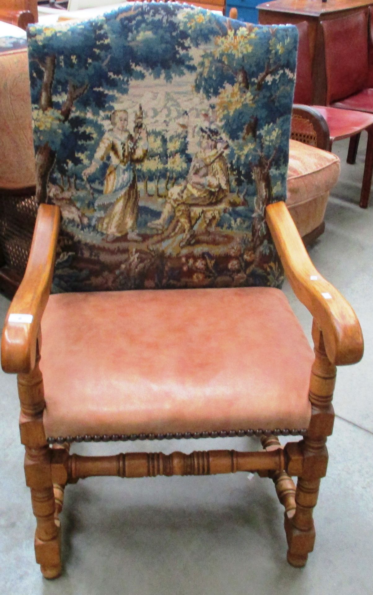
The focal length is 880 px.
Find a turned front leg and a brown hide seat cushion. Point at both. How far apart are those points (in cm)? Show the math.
Turned front leg: pixel (312, 456), depth: about 184.2 cm
Brown hide seat cushion: pixel (173, 361), depth: about 183.3 cm
Offset in the image plane: about 35.1 cm
Depth offset = 184.2 - 183.3 = 0.9 cm
Total distance = sqrt(offset in the image plane^2 + depth offset^2) = sqrt(35.1^2 + 0.9^2) = 35.1 cm
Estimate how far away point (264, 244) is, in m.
2.102
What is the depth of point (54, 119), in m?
1.953
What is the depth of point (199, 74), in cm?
197.1
